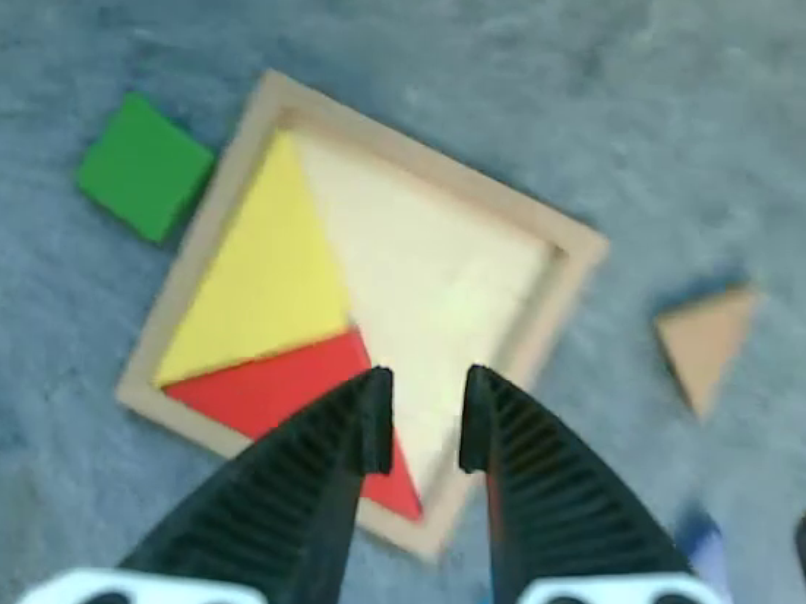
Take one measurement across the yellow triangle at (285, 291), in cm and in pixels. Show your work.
Real size: about 4.8 cm
Opposite edges: (216, 257), (347, 323)
Size in the image = sqrt((347 - 216)^2 + (323 - 257)^2) = 147 px
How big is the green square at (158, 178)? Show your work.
Real size: about 3.6 cm
Opposite edges: (101, 136), (190, 202)
Size in the image = sqrt((190 - 101)^2 + (202 - 136)^2) = 111 px
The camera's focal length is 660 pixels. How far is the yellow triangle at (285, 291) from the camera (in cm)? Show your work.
Depth = focal length * real size / size in the image = 660 * 4.8 / 147 = 21.6 cm
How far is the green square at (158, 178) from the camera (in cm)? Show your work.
Depth = focal length * real size / size in the image = 660 * 3.6 / 111 = 21.4 cm
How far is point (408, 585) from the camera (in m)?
0.226
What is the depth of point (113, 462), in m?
0.231
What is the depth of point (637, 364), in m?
0.217
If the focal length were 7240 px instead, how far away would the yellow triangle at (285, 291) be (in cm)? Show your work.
Depth = focal length * real size / size in the image = 7240 * 4.8 / 147 = 236.4 cm
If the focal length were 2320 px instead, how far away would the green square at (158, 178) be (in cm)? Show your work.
Depth = focal length * real size / size in the image = 2320 * 3.6 / 111 = 75.2 cm
